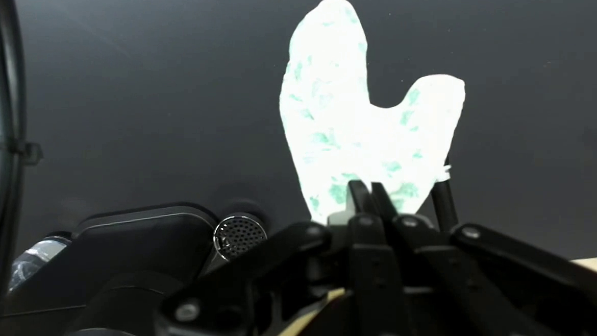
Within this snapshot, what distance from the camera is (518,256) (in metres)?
0.109

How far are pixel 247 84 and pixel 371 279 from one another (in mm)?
506

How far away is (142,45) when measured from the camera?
0.550 meters

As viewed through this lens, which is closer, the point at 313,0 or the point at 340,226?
the point at 340,226

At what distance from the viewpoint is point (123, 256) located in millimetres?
527

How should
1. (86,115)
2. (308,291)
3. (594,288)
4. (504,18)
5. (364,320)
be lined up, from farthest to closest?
(86,115) > (504,18) > (308,291) > (594,288) > (364,320)

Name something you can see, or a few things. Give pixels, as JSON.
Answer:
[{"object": "black rod", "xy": [444, 204]}]

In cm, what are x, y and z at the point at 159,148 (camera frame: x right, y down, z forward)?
(-22.4, -3.1, 60.3)

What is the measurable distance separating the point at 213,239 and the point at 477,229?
1.830 ft

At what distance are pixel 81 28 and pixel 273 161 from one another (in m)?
0.341

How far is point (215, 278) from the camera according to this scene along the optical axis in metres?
0.097

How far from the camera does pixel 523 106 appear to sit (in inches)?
21.93

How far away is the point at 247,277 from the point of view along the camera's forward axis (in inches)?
3.84

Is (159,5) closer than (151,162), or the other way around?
(159,5)

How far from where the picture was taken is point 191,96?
1.880 feet

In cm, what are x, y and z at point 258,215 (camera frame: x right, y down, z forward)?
(-6.8, 8.0, 63.8)

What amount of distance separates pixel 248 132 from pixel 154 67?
0.553ft

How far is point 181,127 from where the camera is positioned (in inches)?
23.23
